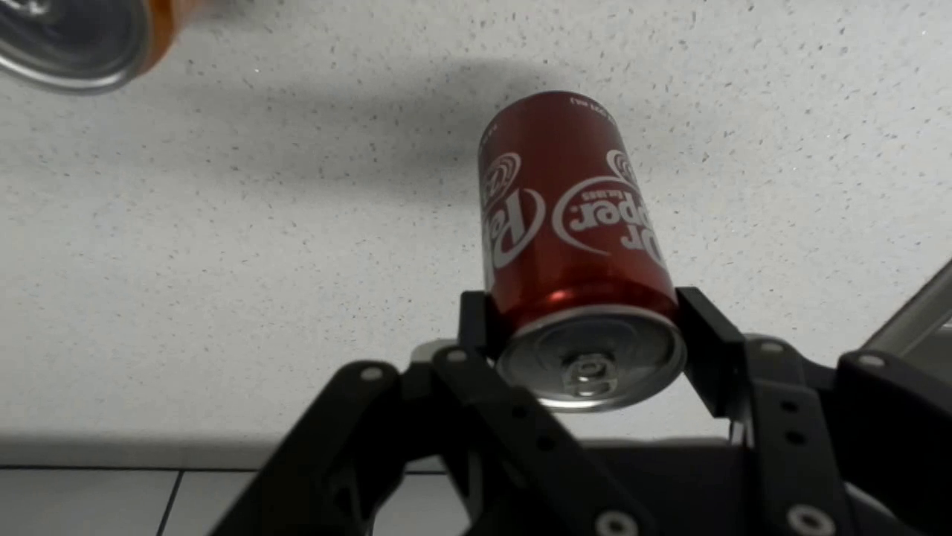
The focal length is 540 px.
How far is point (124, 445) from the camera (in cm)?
52.6
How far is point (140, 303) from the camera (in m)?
0.369
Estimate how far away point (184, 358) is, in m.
0.419
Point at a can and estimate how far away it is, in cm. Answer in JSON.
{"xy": [580, 287], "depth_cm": 14.1}
